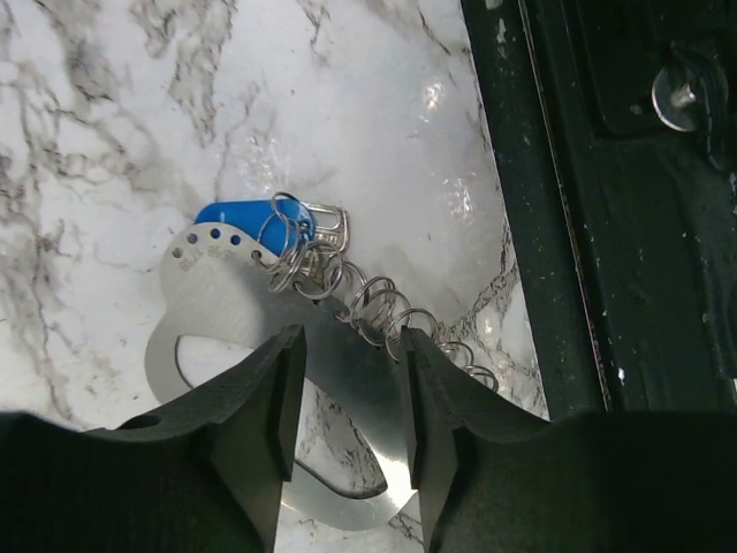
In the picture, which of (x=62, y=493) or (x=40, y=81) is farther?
(x=40, y=81)

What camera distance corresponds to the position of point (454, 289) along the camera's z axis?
18.5 cm

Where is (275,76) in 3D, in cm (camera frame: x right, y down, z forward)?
(-3.9, -8.4, 18.3)

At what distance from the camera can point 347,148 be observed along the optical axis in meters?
0.184

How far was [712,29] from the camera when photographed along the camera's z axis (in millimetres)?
176

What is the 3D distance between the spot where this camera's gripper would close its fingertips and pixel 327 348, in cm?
3.8

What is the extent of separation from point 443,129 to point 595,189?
0.068m

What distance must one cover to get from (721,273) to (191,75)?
0.766 ft

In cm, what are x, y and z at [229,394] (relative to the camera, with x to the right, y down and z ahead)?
(-2.8, 2.2, 8.9)

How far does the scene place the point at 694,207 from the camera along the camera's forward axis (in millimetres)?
185

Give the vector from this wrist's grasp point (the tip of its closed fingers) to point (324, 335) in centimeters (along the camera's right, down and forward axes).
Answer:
(-1.3, 0.3, 3.5)

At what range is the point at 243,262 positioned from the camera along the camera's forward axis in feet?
0.602

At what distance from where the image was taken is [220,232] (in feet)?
0.601

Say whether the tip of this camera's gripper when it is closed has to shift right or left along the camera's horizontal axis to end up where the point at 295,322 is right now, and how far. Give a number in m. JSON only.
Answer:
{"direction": "left", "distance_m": 0.025}

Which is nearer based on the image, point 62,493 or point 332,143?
point 62,493

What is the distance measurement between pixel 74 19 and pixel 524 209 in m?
0.201

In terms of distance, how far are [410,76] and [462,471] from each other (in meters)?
0.165

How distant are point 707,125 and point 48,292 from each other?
27.5 cm

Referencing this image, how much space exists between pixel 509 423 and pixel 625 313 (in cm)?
14.3

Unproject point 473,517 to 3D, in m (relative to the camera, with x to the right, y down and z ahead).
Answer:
(0.014, 0.033, 0.062)

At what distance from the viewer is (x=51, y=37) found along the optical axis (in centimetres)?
18.2

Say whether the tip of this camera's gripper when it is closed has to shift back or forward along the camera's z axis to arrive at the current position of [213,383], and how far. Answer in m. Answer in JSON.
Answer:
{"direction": "back", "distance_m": 0.053}

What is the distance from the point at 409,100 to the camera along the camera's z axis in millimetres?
184

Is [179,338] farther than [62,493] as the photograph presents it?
Yes

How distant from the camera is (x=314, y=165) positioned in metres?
0.184
